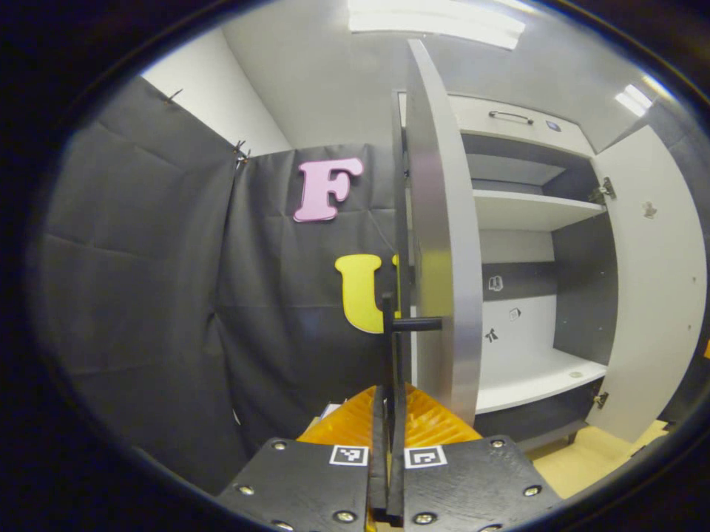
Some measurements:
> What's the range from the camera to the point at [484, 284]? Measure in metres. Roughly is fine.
0.64 metres
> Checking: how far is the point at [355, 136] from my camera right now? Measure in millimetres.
2499 millimetres
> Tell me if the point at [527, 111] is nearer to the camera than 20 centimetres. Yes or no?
no
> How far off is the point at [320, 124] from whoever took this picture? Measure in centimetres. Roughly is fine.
224 centimetres
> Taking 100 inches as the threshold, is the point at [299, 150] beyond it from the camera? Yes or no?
no
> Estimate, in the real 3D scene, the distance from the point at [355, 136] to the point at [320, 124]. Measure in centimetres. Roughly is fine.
48 centimetres
